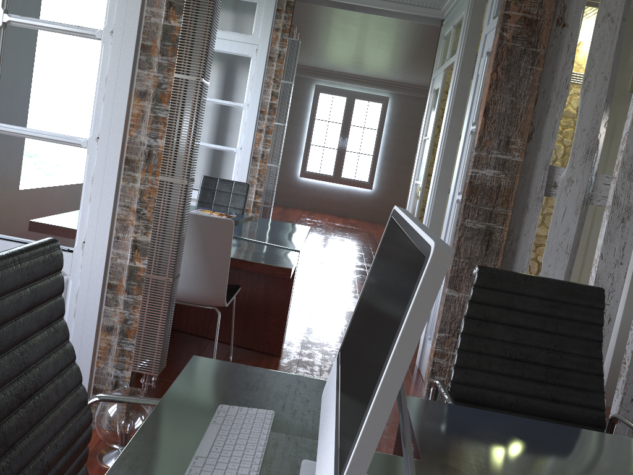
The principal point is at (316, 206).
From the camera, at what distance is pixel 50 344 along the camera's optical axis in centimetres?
110

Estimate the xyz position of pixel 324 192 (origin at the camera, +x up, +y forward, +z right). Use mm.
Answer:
(308, 11854, 167)

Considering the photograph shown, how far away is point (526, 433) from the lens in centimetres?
128

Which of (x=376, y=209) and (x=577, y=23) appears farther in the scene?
(x=376, y=209)

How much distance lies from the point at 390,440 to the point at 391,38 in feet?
19.9

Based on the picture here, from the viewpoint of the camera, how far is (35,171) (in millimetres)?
2222

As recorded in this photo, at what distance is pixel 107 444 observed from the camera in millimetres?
2004

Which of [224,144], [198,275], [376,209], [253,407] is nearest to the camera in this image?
[253,407]

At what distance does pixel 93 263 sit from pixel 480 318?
4.95 ft

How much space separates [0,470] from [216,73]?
5.03m

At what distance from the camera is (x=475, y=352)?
173cm

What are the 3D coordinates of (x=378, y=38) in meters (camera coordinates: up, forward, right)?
(2.37, 7.69, 0.87)

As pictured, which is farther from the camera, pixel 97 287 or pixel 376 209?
pixel 376 209

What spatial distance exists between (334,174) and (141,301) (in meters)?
9.62

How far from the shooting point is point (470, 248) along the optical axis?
2040 millimetres

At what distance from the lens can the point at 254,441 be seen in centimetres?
101

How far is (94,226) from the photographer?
7.23 ft

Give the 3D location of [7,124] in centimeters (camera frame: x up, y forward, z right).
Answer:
(33, 221, -125)

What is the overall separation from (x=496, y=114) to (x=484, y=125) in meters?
0.06

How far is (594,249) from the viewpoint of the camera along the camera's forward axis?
441 cm

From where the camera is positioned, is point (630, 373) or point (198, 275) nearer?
point (630, 373)

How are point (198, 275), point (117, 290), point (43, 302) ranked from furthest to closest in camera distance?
point (198, 275)
point (117, 290)
point (43, 302)

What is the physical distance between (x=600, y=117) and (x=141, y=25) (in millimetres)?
1772
